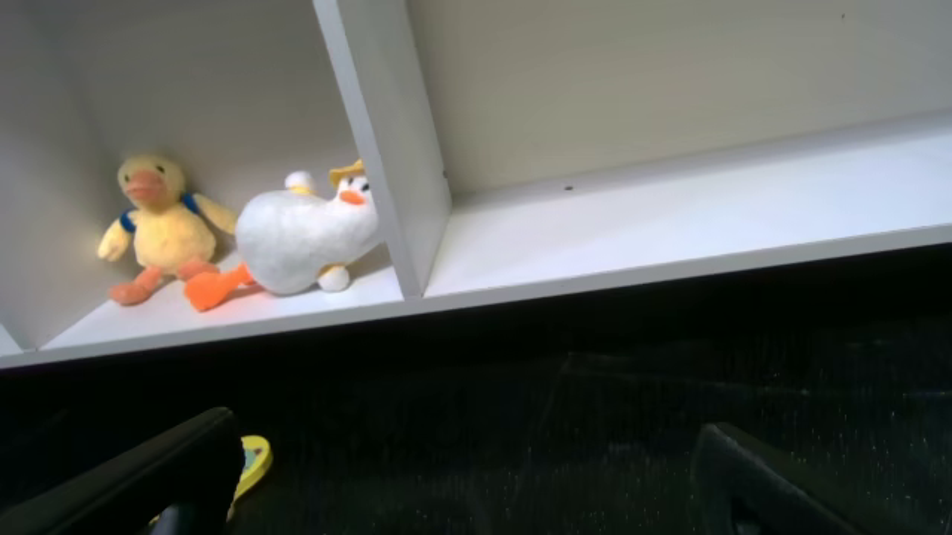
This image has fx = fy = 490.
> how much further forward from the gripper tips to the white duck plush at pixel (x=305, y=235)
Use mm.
231 mm
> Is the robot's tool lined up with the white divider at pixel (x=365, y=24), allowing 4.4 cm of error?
no
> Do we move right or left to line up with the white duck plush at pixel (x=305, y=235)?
left
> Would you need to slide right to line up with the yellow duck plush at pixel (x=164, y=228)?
no
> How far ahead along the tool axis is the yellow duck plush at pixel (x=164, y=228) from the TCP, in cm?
31.3 cm
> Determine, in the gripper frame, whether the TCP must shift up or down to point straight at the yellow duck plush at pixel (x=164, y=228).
down
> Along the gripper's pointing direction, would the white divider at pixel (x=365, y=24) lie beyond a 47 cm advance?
no
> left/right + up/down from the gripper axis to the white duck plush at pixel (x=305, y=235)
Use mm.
120 mm to the left, 62 mm down
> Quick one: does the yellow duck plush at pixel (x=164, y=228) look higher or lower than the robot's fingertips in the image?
higher
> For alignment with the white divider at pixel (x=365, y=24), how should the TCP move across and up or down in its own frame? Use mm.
68 mm to the left, 67 mm up
